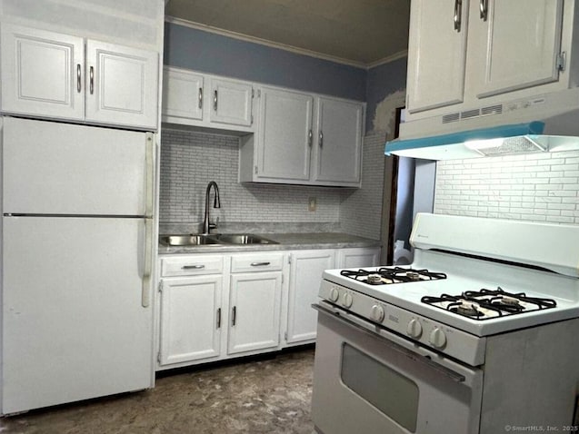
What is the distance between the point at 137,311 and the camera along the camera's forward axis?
227cm

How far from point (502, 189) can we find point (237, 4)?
6.22 ft

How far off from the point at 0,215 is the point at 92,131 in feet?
2.02

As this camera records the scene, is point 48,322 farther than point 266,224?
No

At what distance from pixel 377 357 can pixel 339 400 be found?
344mm

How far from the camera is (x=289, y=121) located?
3133 mm

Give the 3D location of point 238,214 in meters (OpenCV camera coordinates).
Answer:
(-0.43, -0.02, 3.31)

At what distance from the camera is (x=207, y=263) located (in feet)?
8.48

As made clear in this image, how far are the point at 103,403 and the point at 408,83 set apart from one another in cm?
244

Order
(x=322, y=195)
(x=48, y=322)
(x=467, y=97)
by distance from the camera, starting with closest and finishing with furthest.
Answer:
1. (x=467, y=97)
2. (x=48, y=322)
3. (x=322, y=195)

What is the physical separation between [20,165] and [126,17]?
0.98 metres

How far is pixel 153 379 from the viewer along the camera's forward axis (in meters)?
2.36

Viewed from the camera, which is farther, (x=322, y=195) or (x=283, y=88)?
(x=322, y=195)

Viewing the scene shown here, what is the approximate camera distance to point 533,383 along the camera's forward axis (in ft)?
4.28

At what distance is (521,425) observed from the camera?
129cm

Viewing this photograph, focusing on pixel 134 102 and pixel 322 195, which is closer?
pixel 134 102

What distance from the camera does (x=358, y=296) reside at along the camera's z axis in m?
1.62

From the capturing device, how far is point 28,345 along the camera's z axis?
6.72ft

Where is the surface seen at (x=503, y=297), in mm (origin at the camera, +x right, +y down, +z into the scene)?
(808, 304, 1494)

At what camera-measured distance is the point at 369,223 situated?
3.44 m

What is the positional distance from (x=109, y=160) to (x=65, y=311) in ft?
2.76

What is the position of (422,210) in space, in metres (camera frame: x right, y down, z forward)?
(0.77, -0.04, 2.29)

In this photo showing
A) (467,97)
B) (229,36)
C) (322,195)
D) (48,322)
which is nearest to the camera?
(467,97)
